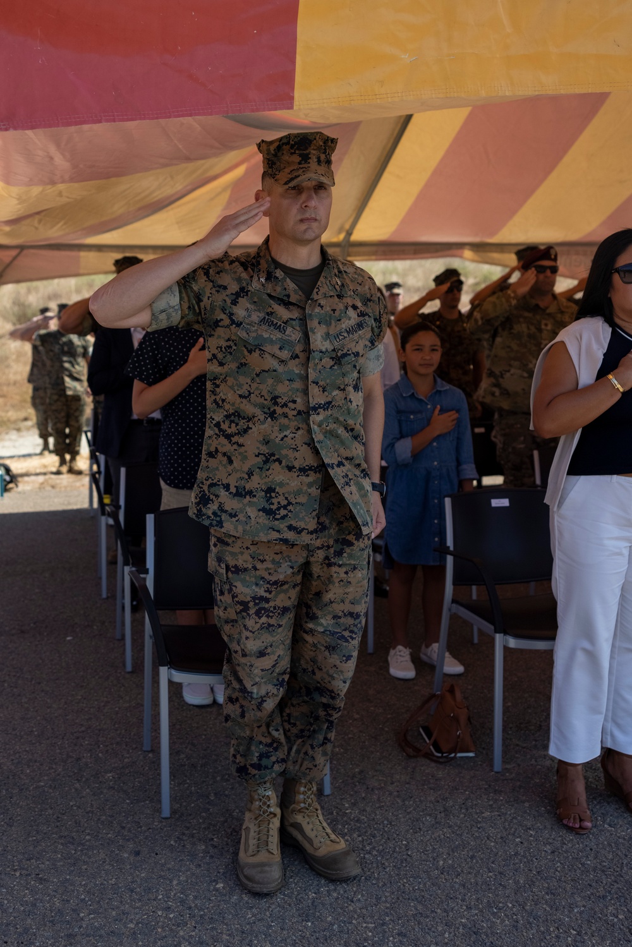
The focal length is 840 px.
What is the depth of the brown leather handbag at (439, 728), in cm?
319.1
